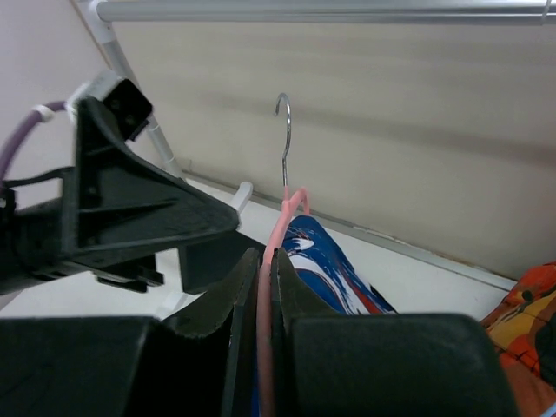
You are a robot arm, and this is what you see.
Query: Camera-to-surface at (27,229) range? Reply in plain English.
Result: The distance from the camera to the surface at (27,229) comes out to 21.8 cm.
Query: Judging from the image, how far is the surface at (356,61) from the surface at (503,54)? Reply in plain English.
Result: The estimated distance from the surface at (503,54) to the surface at (356,61) is 17.7 cm.
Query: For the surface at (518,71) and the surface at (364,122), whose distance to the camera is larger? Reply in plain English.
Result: Depth comparison of the surface at (518,71) and the surface at (364,122): the farther is the surface at (364,122).
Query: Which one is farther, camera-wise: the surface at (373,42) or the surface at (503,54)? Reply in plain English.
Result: Of the surface at (373,42) and the surface at (503,54), the one sitting further away is the surface at (373,42).
